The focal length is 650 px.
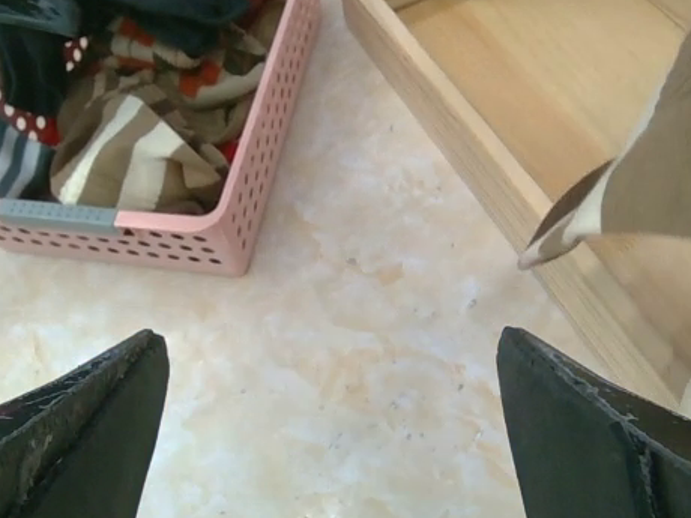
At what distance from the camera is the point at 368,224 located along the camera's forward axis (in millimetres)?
455

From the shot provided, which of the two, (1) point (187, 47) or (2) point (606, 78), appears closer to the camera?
(1) point (187, 47)

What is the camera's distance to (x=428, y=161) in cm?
47.6

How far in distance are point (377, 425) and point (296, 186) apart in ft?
0.61

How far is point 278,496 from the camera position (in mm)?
370

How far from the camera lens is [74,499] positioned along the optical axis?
9.7 cm

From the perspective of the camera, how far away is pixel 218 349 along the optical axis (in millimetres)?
420

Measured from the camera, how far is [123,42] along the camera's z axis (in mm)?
457

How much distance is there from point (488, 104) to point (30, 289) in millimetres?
361

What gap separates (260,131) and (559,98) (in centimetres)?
22.7

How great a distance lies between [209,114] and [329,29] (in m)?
0.15

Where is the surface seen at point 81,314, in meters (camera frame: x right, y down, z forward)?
(-0.180, 0.038, 0.445)

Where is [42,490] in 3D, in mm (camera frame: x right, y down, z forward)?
(-41, 31, 88)

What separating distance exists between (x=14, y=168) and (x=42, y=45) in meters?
0.09

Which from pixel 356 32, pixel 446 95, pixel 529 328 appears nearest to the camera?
pixel 529 328

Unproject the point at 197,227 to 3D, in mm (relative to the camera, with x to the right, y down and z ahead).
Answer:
(-83, -18, 366)

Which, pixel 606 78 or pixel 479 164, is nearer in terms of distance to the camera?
pixel 479 164

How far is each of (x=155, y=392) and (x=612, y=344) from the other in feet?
0.97

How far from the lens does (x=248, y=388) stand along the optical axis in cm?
40.5

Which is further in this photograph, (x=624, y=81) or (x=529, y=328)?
(x=624, y=81)

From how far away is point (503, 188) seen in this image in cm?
40.7

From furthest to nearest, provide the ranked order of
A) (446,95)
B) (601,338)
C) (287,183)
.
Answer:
(287,183)
(446,95)
(601,338)

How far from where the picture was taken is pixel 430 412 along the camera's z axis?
1.260 ft
